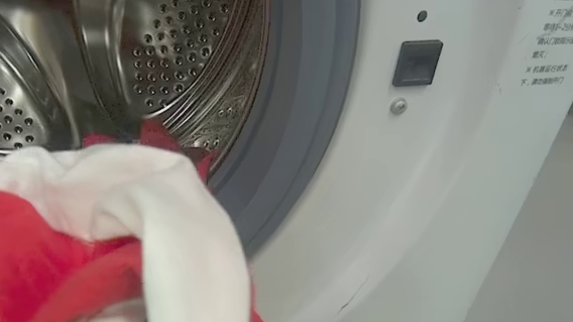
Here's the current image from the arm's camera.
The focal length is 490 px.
The point at (25, 130) is at a depth of 566 millimeters.
Of the point at (349, 80) and the point at (3, 9), the lower depth value goes to the point at (349, 80).
Of the point at (376, 178) and the point at (363, 72), the camera is closer to the point at (363, 72).
